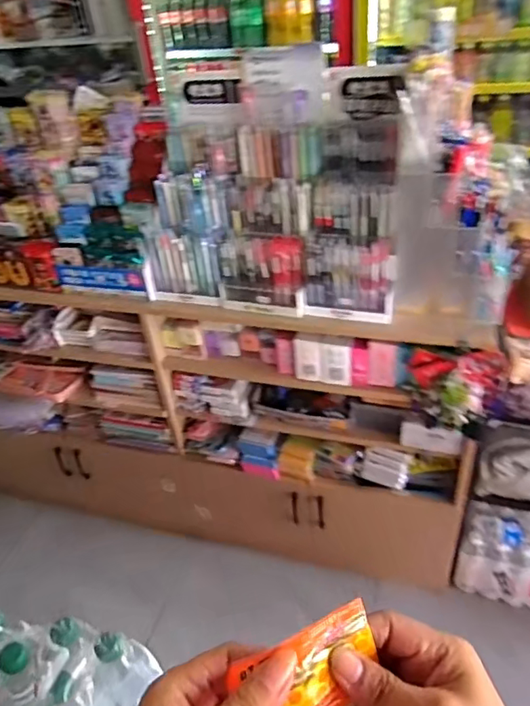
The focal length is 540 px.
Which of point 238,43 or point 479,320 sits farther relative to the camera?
point 238,43

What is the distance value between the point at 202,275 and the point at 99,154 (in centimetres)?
39.9

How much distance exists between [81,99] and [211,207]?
0.472 m

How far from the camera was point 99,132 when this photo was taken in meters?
1.265

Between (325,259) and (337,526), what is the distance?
76.3 cm

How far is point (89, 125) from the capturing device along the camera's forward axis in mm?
1264

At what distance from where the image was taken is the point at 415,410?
1.154 metres

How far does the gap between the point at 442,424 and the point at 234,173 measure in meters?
0.697

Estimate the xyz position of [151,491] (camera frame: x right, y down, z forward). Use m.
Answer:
(-0.352, 0.430, 1.665)

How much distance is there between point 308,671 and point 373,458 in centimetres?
104.5

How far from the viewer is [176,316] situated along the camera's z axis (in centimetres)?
127.0

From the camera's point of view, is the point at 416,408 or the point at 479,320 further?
the point at 416,408

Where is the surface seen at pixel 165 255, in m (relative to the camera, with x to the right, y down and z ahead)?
(-0.220, -0.215, 1.180)

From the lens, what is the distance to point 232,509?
5.091ft

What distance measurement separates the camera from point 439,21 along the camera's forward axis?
1.167 meters

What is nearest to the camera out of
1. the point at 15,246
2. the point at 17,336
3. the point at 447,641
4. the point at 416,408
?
the point at 447,641

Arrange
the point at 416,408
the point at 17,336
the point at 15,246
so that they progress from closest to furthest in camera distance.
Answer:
the point at 416,408 < the point at 15,246 < the point at 17,336

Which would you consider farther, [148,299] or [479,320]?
[148,299]

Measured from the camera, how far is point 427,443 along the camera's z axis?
1221 mm

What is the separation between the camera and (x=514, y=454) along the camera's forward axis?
124.0 centimetres

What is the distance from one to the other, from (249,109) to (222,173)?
0.138 m

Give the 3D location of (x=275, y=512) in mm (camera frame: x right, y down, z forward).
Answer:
(29, 439, 1476)

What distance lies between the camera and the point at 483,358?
1.013 metres
